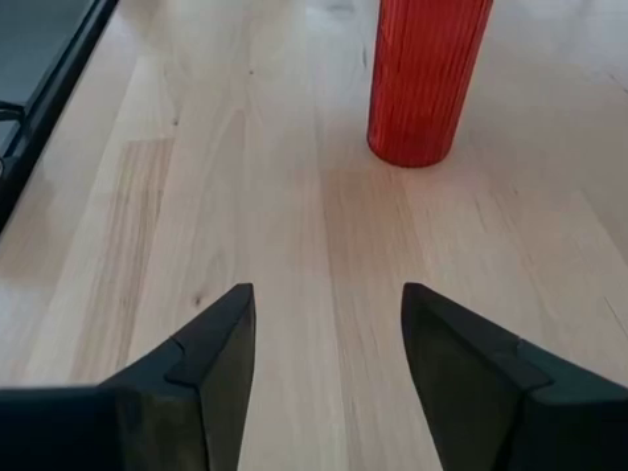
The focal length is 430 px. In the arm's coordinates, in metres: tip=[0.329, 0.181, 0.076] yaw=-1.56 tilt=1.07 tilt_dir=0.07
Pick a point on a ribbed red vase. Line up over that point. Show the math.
Ribbed red vase: at (430, 28)
Where the gripper would land: (332, 414)
Error right in the picture ≈ 0.057 m
Error up in the picture ≈ 0.139 m
Picture right, in the arm's axes = (cos(yaw), sin(yaw)) = (cos(-1.56), sin(-1.56)) = (0.011, -1.000)
Picture up, in the arm's axes = (-sin(yaw), cos(yaw)) = (1.000, 0.011)
Move = error right * picture right + error up * picture up = 0.057 * (0.011, -1.000) + 0.139 * (1.000, 0.011) = (0.140, -0.055) m
New position = tip + move = (0.329, 0.181) + (0.140, -0.055) = (0.469, 0.126) m
Length of the move = sqrt(0.140^2 + (-0.055)^2) = 0.150 m
Lined up before the move (within 0.02 m)? 0.150 >= 0.02, so no
